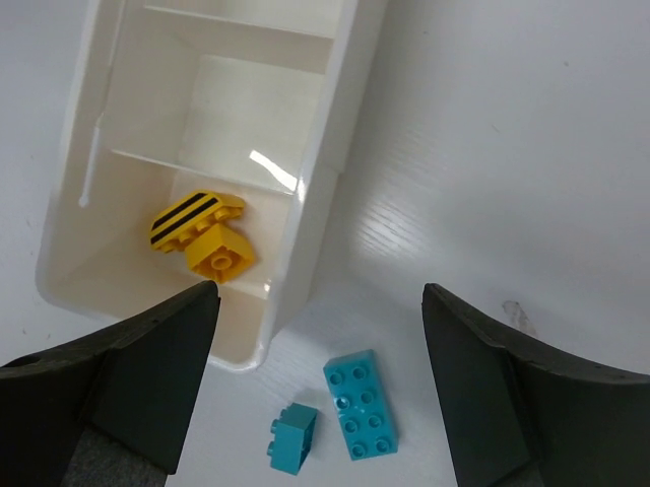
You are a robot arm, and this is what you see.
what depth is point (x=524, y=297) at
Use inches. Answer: 9.8
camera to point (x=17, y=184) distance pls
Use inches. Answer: 13.3
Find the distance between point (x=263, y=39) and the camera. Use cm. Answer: 23.5
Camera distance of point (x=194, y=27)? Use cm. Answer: 24.5
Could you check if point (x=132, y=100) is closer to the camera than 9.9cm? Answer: No
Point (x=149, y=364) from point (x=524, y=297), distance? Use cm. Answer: 22.4
